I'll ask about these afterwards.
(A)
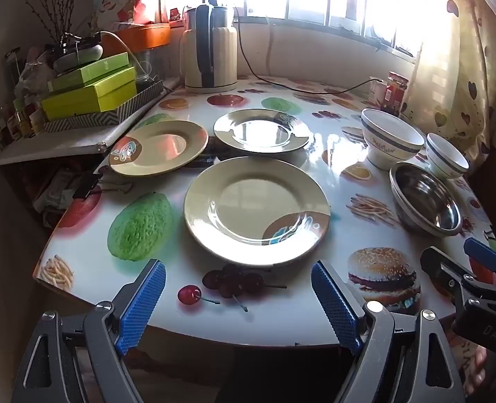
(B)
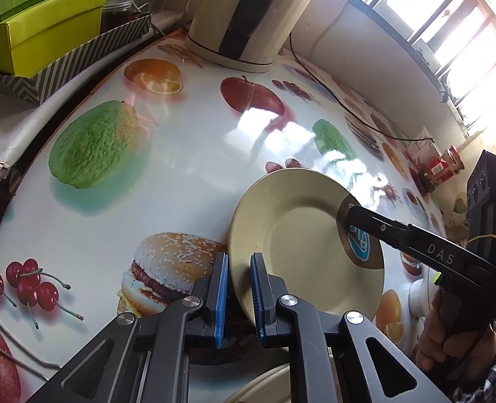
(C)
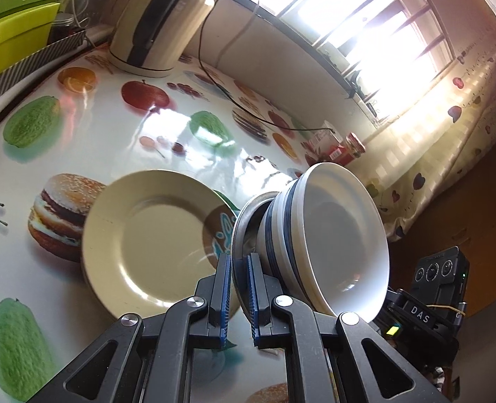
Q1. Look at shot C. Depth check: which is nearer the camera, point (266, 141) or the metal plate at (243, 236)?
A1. the metal plate at (243, 236)

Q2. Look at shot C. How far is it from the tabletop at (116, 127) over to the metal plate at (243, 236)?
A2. 20.9 cm

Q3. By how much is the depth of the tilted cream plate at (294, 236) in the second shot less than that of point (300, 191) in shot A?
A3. 8.1 cm

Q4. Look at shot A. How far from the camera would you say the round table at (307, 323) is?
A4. 14.2 cm

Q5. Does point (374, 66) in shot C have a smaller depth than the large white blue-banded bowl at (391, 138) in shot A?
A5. nope

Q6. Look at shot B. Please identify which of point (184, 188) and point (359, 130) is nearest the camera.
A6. point (184, 188)

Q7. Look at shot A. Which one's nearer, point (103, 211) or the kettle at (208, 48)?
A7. point (103, 211)

